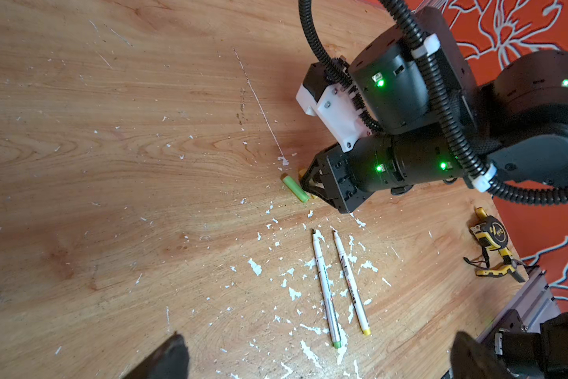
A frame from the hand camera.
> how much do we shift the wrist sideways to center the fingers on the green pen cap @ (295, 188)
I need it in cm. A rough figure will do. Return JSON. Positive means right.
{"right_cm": -2}
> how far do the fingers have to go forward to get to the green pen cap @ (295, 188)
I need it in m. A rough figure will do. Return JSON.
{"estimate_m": 0.26}
